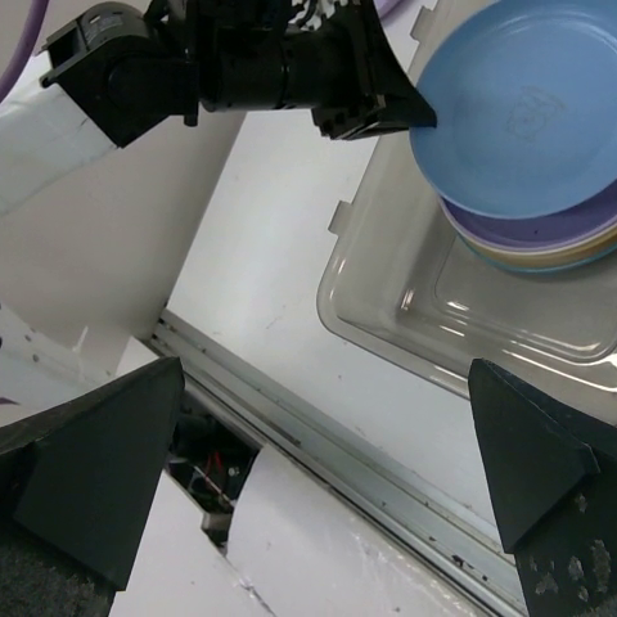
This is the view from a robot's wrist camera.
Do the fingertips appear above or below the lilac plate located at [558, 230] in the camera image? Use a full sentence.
In the camera image, the fingertips are below the lilac plate located at [558, 230].
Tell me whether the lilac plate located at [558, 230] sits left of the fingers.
No
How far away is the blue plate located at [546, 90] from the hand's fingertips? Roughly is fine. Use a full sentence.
Measured at the fingertips, my distance to the blue plate located at [546, 90] is 38 centimetres.
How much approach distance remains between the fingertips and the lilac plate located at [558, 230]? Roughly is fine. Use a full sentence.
The remaining forward travel before the fingers are even with the lilac plate located at [558, 230] is 22 centimetres.
